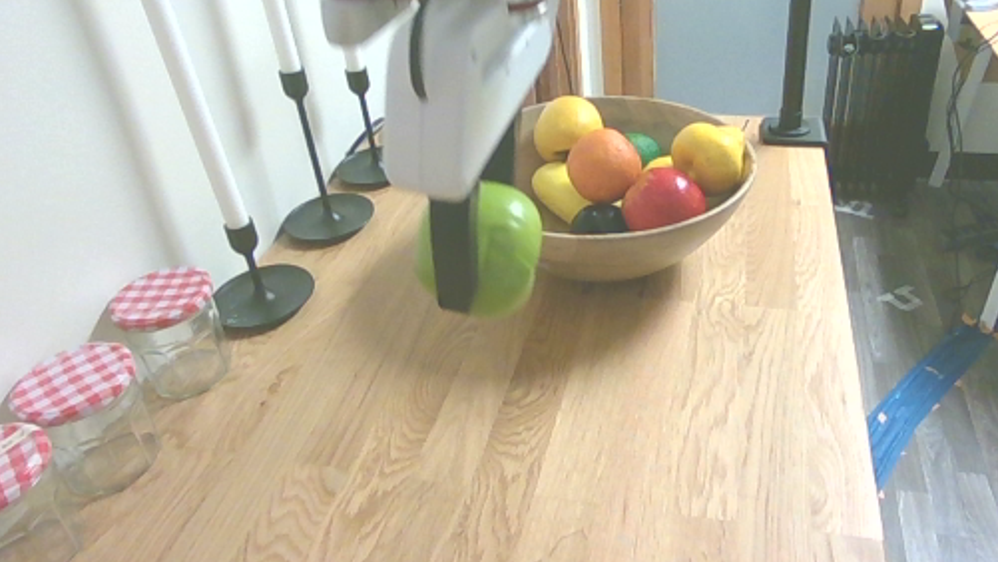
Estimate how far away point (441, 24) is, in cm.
32.2
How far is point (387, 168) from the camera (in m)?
0.34
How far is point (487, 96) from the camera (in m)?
0.36
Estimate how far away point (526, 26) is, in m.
0.44
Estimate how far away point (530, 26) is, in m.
0.44
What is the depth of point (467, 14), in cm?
33.2
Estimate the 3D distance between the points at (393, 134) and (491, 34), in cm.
6.2
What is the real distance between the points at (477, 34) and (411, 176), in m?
0.07
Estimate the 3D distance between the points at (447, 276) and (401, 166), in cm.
10.9
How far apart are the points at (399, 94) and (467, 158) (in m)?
0.04
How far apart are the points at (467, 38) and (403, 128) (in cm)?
4.6
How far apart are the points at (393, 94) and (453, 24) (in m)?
0.04
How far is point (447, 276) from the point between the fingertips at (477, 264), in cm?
4.8
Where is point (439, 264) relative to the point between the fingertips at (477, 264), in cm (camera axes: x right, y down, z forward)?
-1.5, -0.5, -5.1
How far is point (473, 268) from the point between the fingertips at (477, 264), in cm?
5.4
